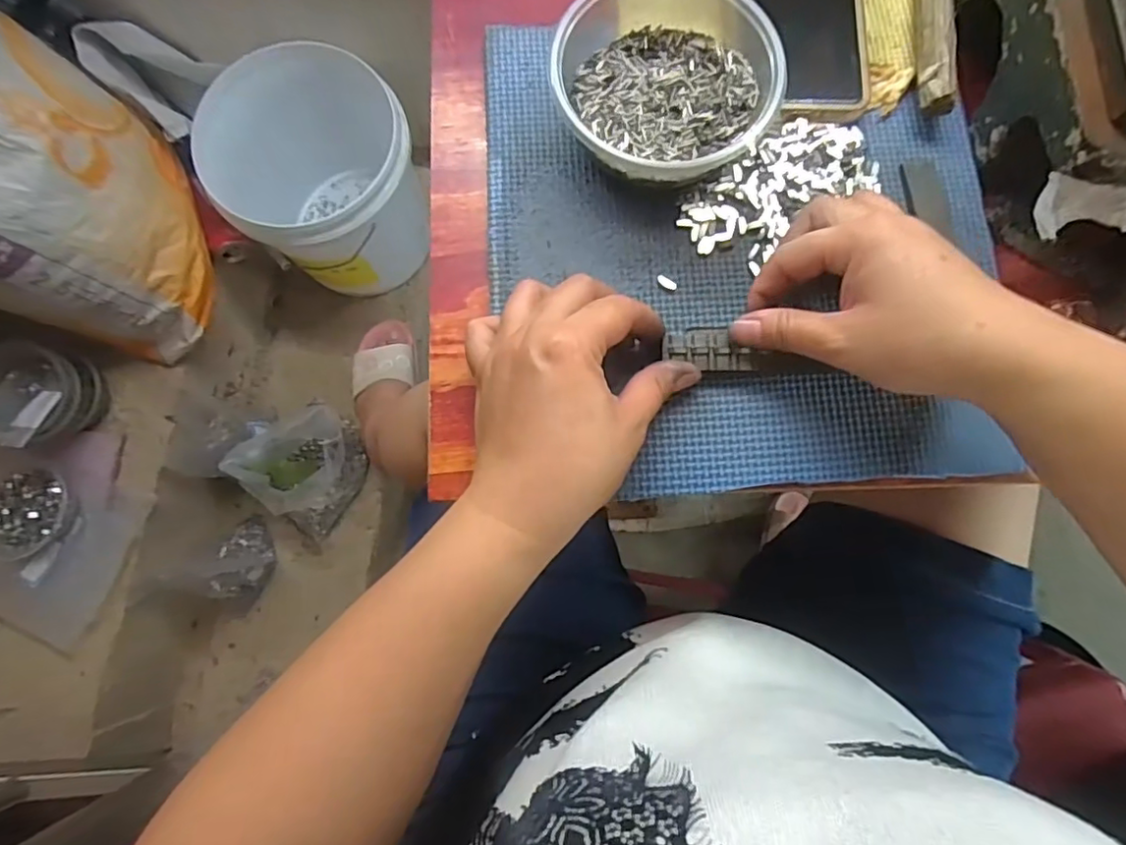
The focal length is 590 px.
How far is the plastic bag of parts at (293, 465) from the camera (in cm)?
86.5
